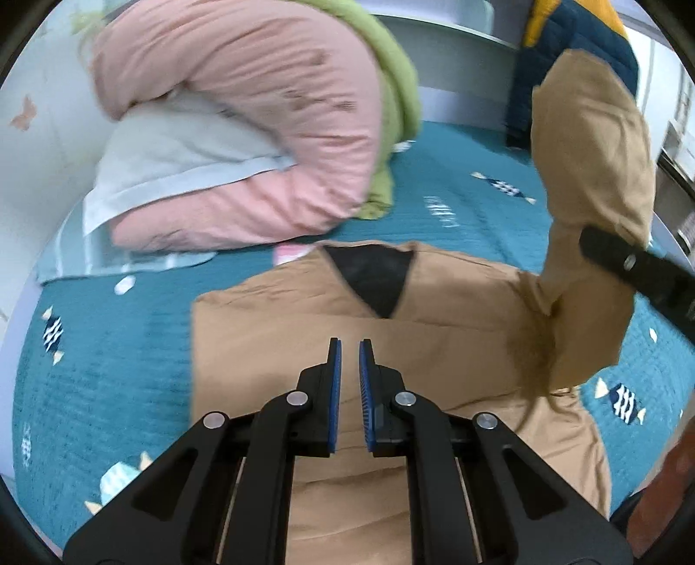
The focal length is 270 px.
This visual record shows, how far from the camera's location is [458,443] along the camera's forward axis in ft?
0.206

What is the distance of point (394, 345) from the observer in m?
0.275

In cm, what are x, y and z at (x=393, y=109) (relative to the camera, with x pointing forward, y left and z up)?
(38.6, -7.9, 29.2)

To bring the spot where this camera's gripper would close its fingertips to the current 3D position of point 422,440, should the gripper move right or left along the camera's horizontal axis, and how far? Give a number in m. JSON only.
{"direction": "right", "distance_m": 0.020}

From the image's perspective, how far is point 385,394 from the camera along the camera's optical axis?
0.080 metres

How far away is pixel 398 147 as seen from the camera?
65.7cm

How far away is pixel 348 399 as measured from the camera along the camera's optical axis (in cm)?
23.5

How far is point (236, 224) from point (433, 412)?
0.349m

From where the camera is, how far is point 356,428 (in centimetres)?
21.6

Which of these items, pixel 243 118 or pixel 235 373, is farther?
pixel 243 118

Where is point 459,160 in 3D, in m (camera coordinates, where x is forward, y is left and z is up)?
(0.630, -0.306, 0.324)

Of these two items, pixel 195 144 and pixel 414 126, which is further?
pixel 414 126

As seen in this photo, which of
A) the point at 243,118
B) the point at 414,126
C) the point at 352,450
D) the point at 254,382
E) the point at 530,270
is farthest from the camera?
the point at 414,126

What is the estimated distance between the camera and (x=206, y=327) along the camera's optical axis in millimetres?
271

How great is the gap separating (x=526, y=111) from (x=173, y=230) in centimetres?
90.7

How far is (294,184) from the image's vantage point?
335 millimetres

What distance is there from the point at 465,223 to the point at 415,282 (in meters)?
0.205

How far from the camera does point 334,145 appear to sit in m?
0.310

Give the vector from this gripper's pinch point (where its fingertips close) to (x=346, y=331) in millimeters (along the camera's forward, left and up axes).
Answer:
(156, 1, -22)

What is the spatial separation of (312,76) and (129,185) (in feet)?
0.967

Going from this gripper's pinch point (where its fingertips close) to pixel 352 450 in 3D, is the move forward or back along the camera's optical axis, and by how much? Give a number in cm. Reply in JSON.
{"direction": "forward", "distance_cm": 7.1}

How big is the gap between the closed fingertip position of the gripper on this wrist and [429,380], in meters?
0.162

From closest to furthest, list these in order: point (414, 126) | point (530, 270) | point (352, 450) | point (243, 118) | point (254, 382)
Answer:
point (352, 450) < point (254, 382) < point (243, 118) < point (530, 270) < point (414, 126)

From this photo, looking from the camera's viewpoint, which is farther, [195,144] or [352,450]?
[195,144]

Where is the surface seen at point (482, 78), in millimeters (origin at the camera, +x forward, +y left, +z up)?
(685, -504, 751)

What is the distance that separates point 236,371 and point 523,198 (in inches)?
26.75

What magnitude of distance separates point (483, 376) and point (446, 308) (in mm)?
97
